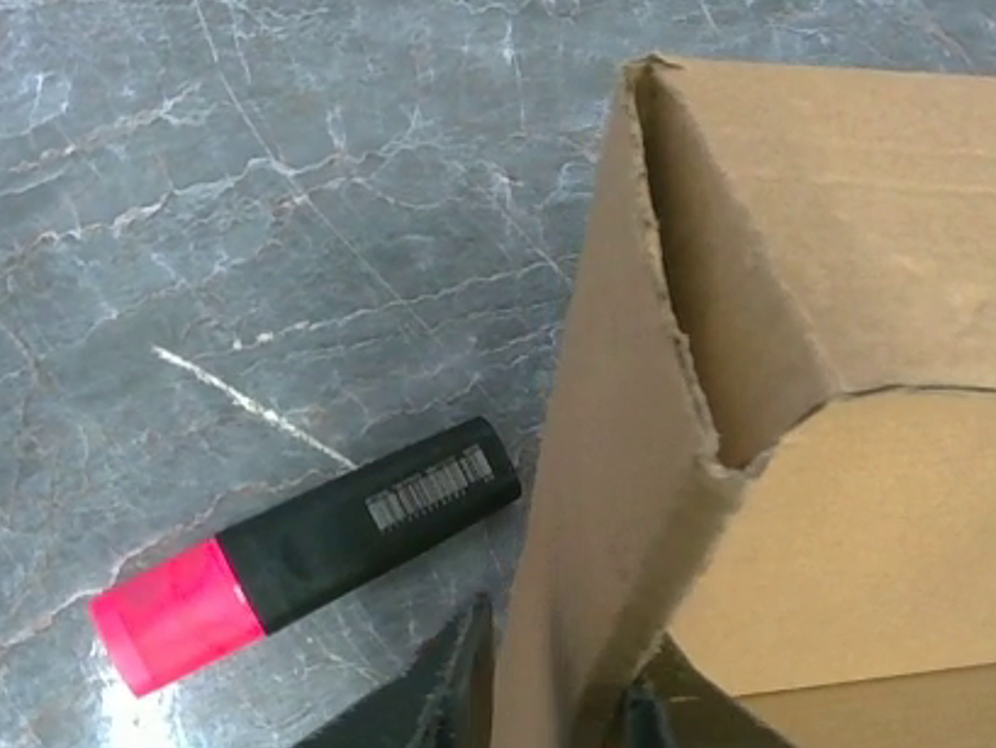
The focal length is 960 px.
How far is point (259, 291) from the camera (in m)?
0.244
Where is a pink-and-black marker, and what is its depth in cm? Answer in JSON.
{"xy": [256, 578], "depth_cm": 22.4}
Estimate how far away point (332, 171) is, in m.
0.251
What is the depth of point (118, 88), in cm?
24.0
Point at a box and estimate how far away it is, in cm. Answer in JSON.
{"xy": [916, 313], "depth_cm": 9.0}
